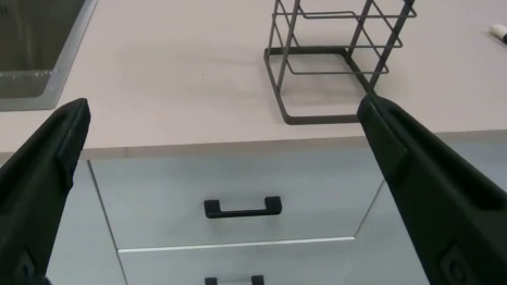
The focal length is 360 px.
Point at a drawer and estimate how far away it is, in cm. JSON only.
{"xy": [155, 189], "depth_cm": 41.3}
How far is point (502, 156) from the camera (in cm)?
44.4
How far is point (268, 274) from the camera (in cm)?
59.6
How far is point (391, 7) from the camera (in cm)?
65.2
